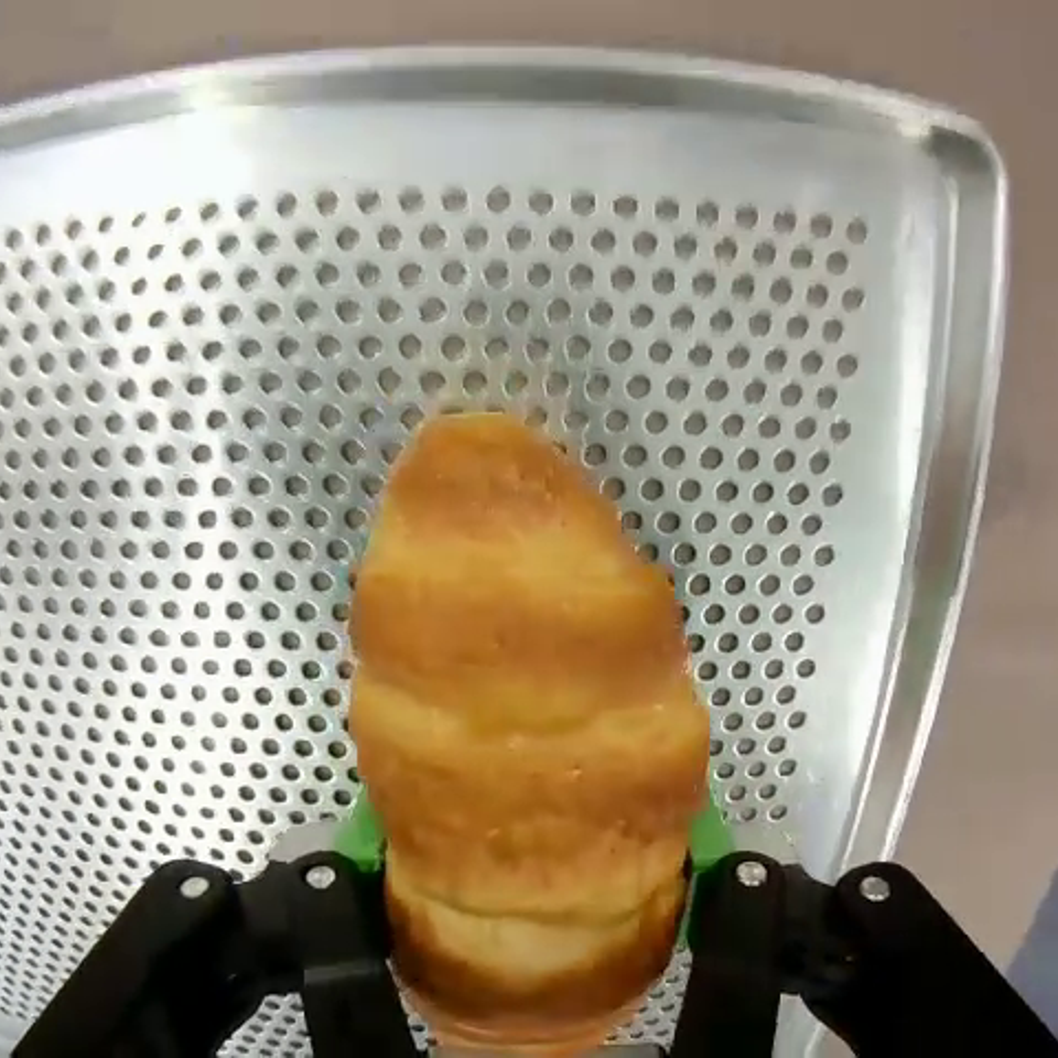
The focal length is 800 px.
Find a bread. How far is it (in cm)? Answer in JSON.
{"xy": [530, 726], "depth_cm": 9.7}
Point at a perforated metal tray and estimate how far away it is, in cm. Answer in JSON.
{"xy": [148, 320], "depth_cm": 14.6}
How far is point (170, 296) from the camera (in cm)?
14.5
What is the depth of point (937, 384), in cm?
15.7
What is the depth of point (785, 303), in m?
0.151
